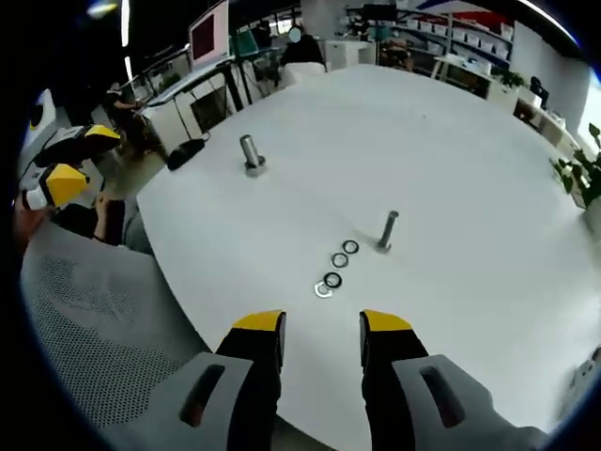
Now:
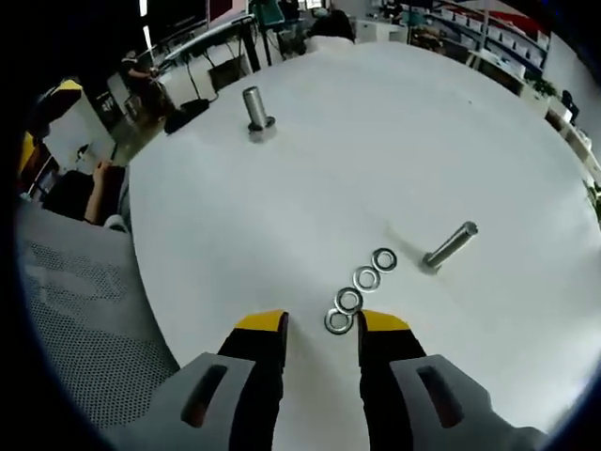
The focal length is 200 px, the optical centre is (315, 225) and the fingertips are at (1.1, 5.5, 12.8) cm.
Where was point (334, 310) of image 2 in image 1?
[320, 284]
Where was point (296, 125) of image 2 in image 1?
[281, 160]
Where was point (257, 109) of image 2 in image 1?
[252, 152]
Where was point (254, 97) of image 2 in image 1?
[248, 143]
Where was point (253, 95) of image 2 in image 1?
[248, 142]
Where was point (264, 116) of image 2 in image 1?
[256, 156]
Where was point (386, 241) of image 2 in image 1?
[351, 235]
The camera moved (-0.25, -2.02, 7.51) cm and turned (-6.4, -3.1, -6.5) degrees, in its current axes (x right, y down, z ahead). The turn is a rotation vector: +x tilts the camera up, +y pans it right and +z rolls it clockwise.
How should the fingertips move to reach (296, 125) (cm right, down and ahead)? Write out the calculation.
In image 1: (281, 160)
Lens distortion: small
Corrected for the turn = (281, 160) rotated by (6.4, 3.1, 6.5) degrees = (300, 132)
Parallax in y = 132 − 125 = 7 px, too small to triangulate
Depth by eye ≈ 23.0 cm
Right of the camera ≈ -2.4 cm
Down from the camera ≈ -12.7 cm
From the fingertips = (right, down, depth) − fingertips = (-2.4, -12.7, 23.0) − (1.1, 5.5, 12.8) = (-3.5, -18.2, 10.2) cm
If I closed now, would that point be between the fingertips? no
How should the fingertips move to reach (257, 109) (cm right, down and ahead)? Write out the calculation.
In image 1: (252, 152)
Lens distortion: too large to triangulate
Depth by eye ≈ 19.1 cm
Right of the camera ≈ -6.5 cm
Down from the camera ≈ -13.1 cm
From the fingertips = (right, down, depth) − fingertips = (-6.5, -13.1, 19.1) − (1.1, 5.5, 12.8) = (-7.6, -18.6, 6.3) cm
If I closed now, would that point be between the fingertips? no
